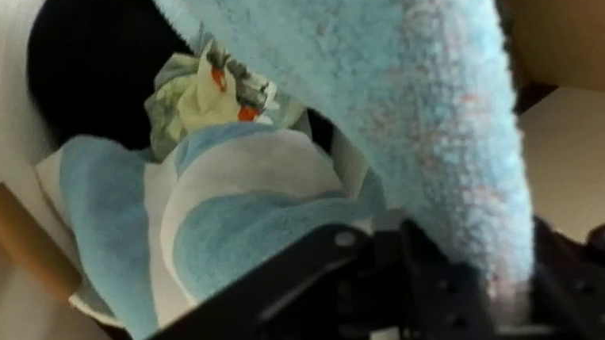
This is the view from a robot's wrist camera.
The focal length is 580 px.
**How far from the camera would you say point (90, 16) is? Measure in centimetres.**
64.7

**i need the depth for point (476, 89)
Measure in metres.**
0.106

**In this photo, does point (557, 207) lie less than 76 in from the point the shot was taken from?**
Yes

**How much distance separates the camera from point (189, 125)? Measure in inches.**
24.7

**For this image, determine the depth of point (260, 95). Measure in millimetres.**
613

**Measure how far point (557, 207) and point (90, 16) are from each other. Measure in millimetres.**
803

